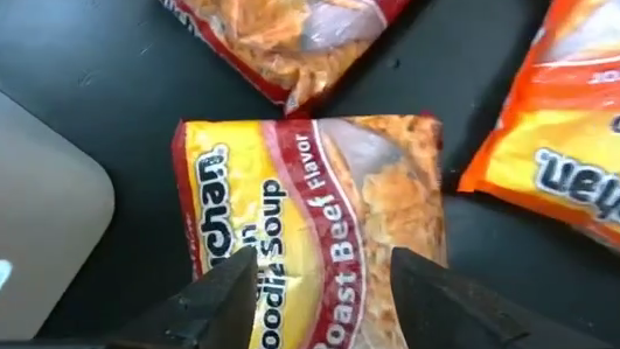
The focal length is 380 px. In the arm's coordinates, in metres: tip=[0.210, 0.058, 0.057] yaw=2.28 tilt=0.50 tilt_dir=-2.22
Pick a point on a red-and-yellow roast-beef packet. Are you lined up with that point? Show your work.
Red-and-yellow roast-beef packet: at (311, 230)
Where the gripper would land: (327, 261)
Error right in the image ≈ -0.006 m
Error up in the image ≈ 0.010 m
Image right, in the arm's axes = (cos(yaw), sin(yaw)) = (cos(2.28), sin(2.28)) = (-0.651, 0.759)
Image up, in the arm's axes = (-sin(yaw), cos(yaw)) = (-0.759, -0.651)
Move = error right · image right + error up · image up = -0.006 · (-0.651, 0.759) + 0.010 · (-0.759, -0.651) = (-0.004, -0.011) m
Target = tip + move = (0.210, 0.058) + (-0.004, -0.011) = (0.206, 0.047) m
Distance to move = √((-0.004)² + (-0.011)²) = 0.012 m
Lined up (within 0.02 m)? 0.012 < 0.02, so yes
